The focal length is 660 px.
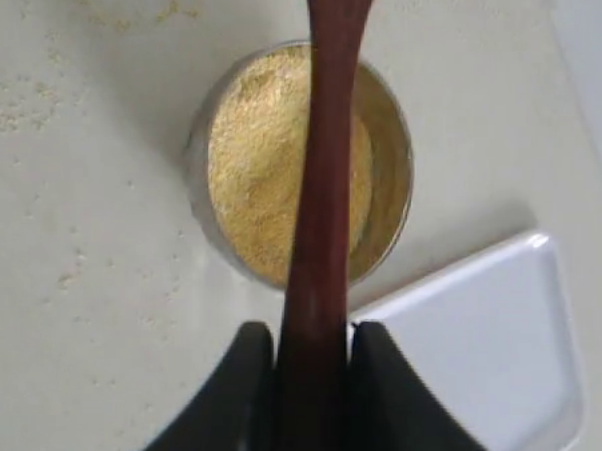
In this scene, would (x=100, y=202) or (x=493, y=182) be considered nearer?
(x=100, y=202)

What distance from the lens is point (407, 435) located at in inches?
3.20

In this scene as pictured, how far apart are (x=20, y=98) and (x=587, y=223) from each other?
51.0cm

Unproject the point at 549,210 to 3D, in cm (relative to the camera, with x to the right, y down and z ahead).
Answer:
(22.2, -1.4, 58.5)

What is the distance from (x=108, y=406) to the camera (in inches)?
13.76

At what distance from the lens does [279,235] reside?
0.354 meters

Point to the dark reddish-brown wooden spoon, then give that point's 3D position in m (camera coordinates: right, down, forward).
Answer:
[331,103], at (0.005, -0.021, 0.113)

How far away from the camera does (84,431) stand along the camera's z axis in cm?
34.3

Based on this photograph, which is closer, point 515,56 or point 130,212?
point 130,212

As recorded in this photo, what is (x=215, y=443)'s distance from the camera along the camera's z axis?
0.079m

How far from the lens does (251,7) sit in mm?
390

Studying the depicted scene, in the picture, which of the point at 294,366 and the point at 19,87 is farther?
the point at 19,87

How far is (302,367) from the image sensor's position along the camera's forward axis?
104 mm

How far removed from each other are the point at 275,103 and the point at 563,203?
0.359m

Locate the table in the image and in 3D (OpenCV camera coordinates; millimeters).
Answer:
(52, 304), at (-122, 39, 331)

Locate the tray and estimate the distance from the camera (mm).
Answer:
(478, 358), 523 mm

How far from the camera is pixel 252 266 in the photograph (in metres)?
0.335

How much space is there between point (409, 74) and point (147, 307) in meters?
0.254

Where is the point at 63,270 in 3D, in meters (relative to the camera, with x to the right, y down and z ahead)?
(-0.118, 0.022, 0.333)

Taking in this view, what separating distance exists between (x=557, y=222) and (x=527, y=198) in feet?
0.157
